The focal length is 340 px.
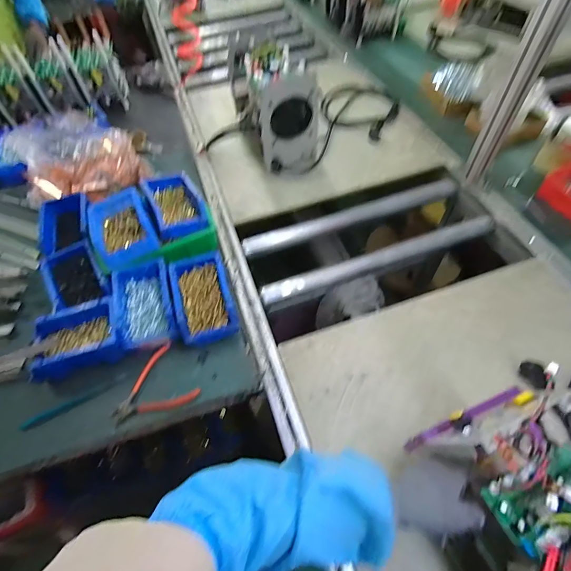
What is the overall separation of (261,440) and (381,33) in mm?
1579

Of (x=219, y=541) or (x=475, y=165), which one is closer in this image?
(x=219, y=541)

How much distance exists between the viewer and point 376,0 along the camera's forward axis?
1.295 metres

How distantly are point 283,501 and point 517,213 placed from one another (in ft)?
2.786

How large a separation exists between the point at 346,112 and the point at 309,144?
24.6cm

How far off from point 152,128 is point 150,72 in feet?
0.991

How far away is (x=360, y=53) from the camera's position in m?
1.372

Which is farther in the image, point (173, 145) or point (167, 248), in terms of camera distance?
point (173, 145)

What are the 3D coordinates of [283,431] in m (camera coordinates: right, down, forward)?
(-0.004, 0.245, 0.572)

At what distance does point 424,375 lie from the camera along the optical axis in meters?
0.611

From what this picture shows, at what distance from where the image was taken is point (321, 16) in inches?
63.68

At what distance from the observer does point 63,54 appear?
1.052 meters

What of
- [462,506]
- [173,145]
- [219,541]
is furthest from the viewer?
[173,145]

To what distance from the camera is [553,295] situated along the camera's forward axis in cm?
67.8

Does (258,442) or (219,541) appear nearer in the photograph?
(219,541)

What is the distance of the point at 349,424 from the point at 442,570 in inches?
8.51

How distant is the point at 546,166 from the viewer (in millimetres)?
884

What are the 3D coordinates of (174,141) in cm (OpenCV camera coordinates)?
(-35.1, -45.4, 107.3)

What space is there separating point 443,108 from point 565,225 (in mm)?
514

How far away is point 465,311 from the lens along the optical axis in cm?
67.0

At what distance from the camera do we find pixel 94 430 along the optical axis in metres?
0.572

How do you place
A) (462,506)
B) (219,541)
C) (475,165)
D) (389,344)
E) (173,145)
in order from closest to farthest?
(219,541) < (462,506) < (389,344) < (475,165) < (173,145)

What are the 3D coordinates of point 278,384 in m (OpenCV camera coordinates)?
(-0.012, 0.180, 0.620)
